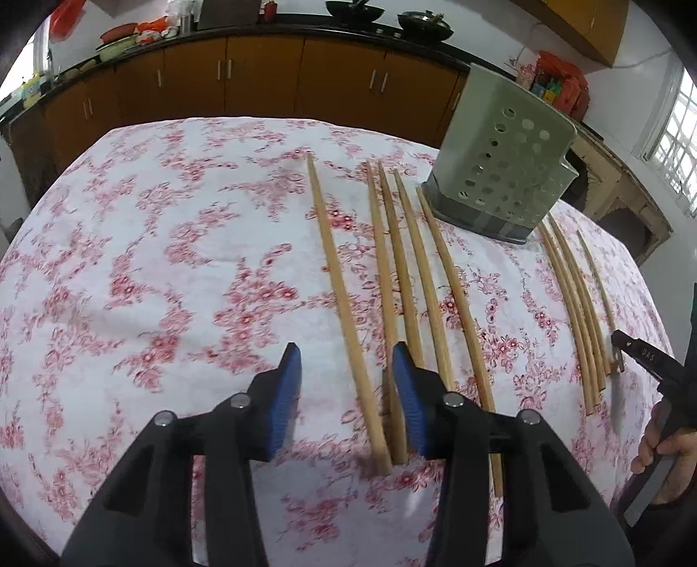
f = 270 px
Checking: how far is point column 486, row 196 from my camera right now?
1) 206 mm 2) 443 mm
Answer: 1
Along the viewing direction, how far away is point column 417, row 386?
1) 151 mm 2) 50 mm 3) 28 mm 4) 87 mm
Answer: 4
Out of point column 423, row 401 and point column 536, row 269, which one is the farther away?
1) point column 423, row 401 2) point column 536, row 269
Answer: 2
Is the distance from the camera to point column 346, row 79 greater than the distance to point column 256, row 500?
1) No 2) Yes
Answer: 2
What's the distance from my viewpoint to point column 561, row 387?
1) 154 mm 2) 876 mm 3) 275 mm 4) 491 mm
Answer: 1
